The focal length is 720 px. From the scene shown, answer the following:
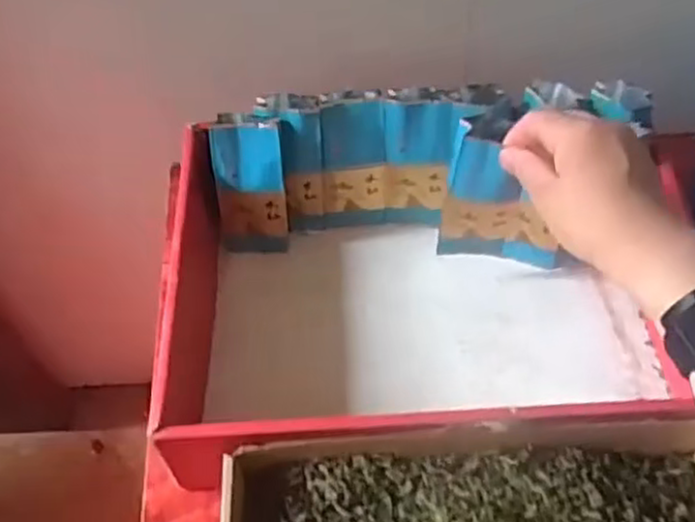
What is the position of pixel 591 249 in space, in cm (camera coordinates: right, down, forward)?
(14.2, -0.7, 41.8)

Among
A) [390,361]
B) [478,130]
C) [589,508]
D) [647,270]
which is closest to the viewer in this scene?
[647,270]

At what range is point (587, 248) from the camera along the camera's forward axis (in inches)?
16.57

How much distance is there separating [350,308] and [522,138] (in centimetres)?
21.8

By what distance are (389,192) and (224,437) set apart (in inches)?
10.93

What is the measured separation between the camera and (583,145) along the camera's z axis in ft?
1.39

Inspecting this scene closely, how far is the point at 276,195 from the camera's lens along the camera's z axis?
0.61 m

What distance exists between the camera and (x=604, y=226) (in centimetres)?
41.1

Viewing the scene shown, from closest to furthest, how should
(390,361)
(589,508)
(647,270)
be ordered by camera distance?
(647,270) → (589,508) → (390,361)

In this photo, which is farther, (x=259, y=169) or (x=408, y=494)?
(x=259, y=169)

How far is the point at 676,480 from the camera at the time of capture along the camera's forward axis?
49.3 centimetres

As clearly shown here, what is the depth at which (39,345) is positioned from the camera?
1123 mm

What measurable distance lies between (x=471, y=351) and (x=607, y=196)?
0.694 feet

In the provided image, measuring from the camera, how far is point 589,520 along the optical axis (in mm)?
430

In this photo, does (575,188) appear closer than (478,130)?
Yes

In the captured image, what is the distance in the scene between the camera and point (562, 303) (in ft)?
1.96

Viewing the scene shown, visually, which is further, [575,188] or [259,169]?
[259,169]

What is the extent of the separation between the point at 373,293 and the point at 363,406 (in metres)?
0.10

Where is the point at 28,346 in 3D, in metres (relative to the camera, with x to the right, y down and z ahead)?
(-0.494, 0.132, 1.129)

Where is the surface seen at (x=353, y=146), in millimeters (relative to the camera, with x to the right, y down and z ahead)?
(5, -97, 613)

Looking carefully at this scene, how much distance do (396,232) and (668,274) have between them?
29.4 centimetres

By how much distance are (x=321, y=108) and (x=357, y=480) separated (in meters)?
0.29

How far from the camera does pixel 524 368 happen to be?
57.1 centimetres
